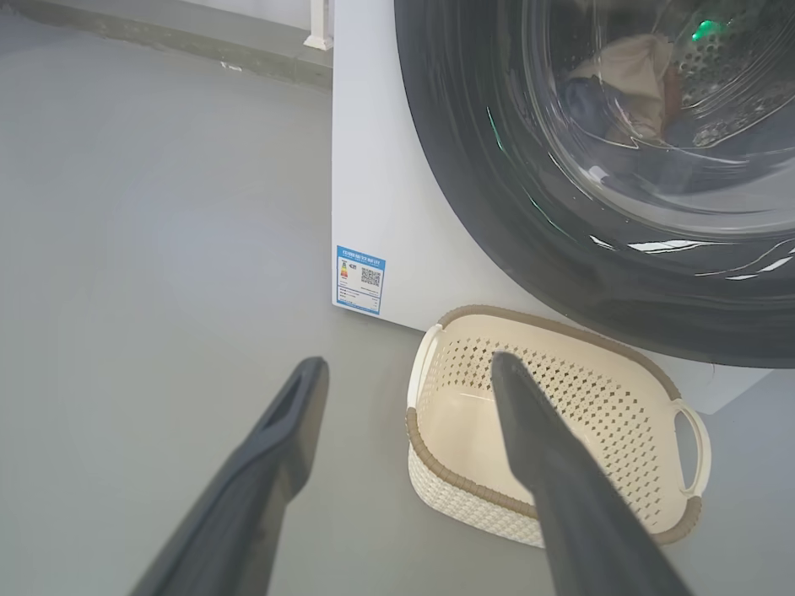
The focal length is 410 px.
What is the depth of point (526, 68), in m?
0.343
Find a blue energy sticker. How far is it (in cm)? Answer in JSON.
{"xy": [359, 267], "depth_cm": 53.1}
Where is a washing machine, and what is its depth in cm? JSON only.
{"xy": [652, 170], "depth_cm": 39.8}
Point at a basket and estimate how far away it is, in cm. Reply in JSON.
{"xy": [614, 398], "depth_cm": 49.7}
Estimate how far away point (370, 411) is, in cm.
51.2
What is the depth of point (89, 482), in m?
0.406
